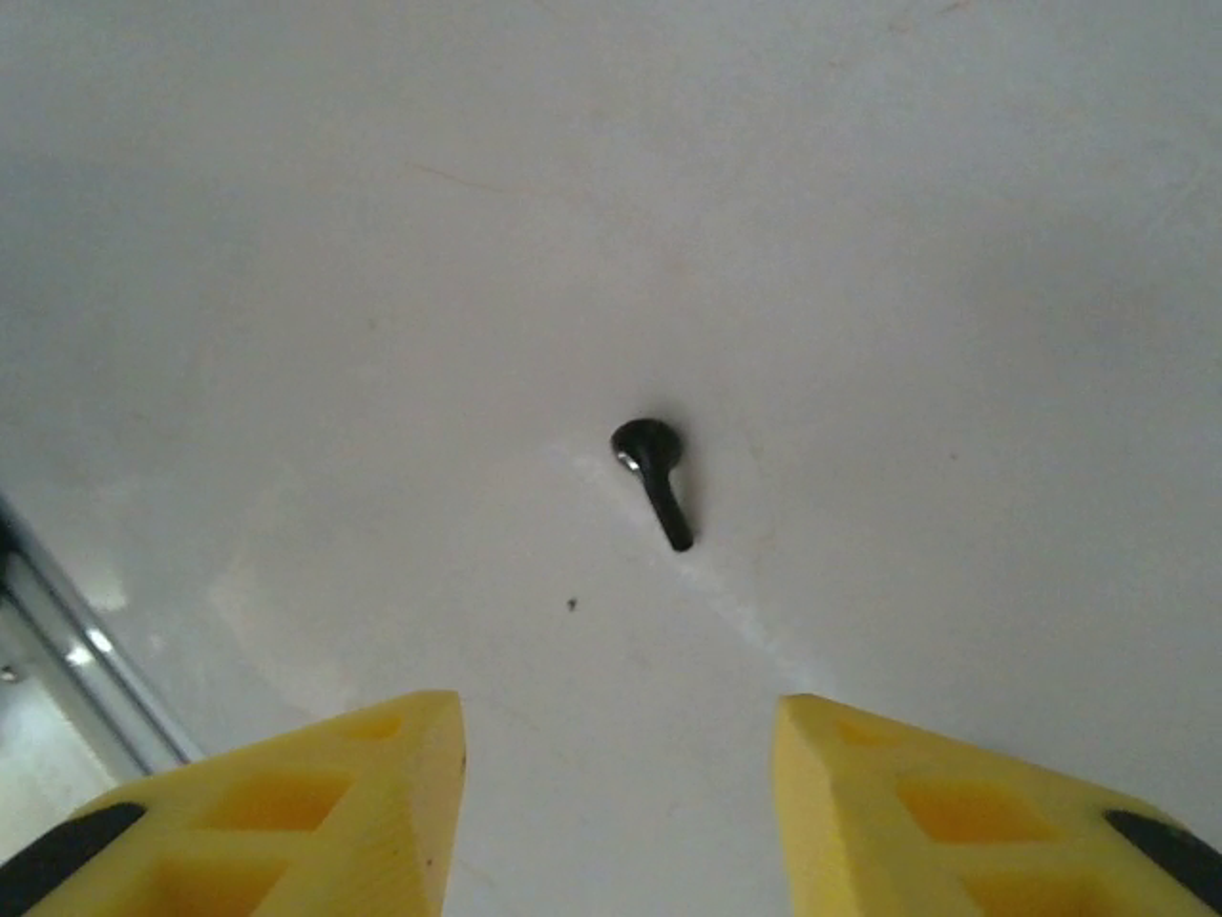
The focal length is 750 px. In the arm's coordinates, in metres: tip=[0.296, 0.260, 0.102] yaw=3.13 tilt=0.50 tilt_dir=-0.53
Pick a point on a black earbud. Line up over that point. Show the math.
Black earbud: at (653, 482)
Going straight down, the gripper lands at: (779, 533)
Offset right in the picture ≈ -0.026 m
Offset up in the picture ≈ 0.011 m
Picture right, in the arm's axes = (cos(yaw), sin(yaw)) = (cos(3.13), sin(3.13)) = (-1.000, 0.012)
Picture up, in the arm's axes = (-sin(yaw), cos(yaw)) = (-0.012, -1.000)
Move = offset right * picture right + offset up * picture up = -0.026 * (-1.000, 0.012) + 0.011 * (-0.012, -1.000) = (0.026, -0.011) m
Goal = tip + move = (0.296, 0.260) + (0.026, -0.011) = (0.322, 0.249) m
Distance to move = sqrt(0.026^2 + (-0.011)^2) = 0.028 m
Lined up before the move (within 0.02 m)? 0.028 >= 0.02, so no
